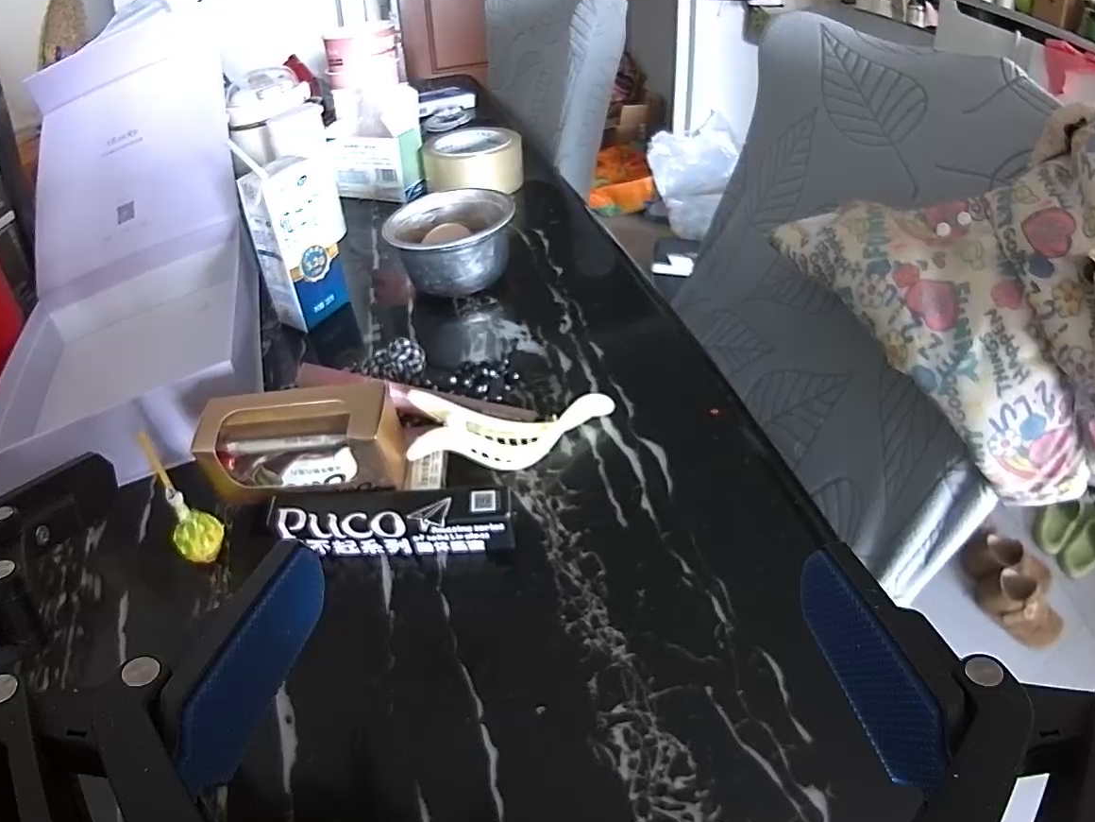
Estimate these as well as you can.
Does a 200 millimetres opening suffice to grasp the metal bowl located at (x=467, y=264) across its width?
yes
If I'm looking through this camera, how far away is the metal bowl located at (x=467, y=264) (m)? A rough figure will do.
It's roughly 0.40 metres from the lens.
